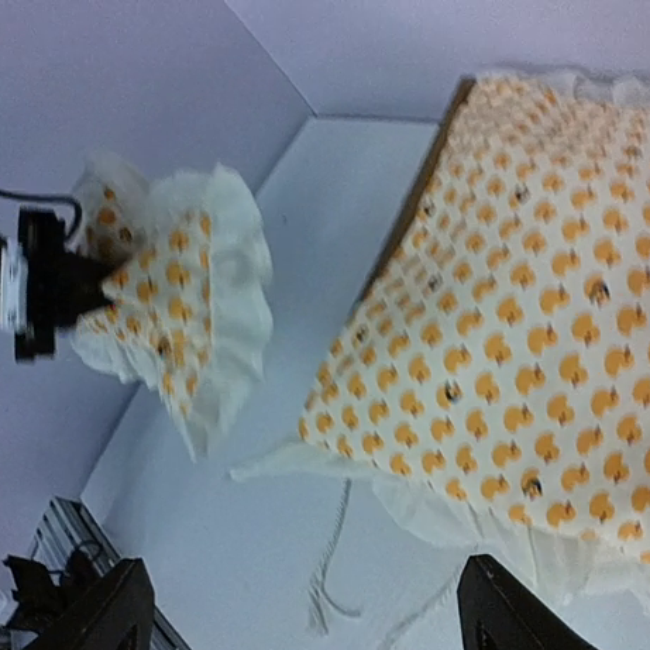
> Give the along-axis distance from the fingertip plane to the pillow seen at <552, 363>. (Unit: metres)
0.141
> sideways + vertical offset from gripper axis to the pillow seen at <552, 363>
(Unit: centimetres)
13.0 to the right, 2.6 down
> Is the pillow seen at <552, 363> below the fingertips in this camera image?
no
